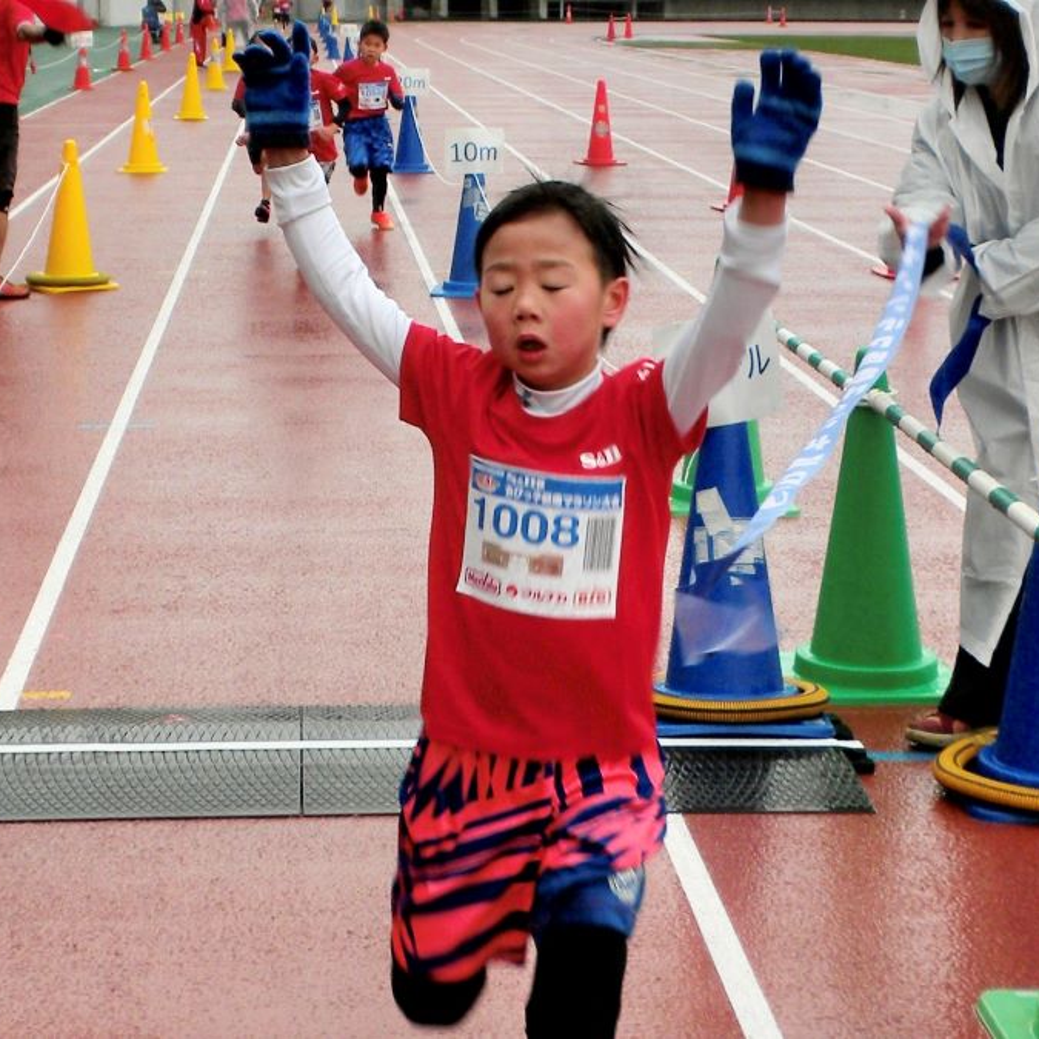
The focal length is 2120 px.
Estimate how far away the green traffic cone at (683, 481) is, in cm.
964.1
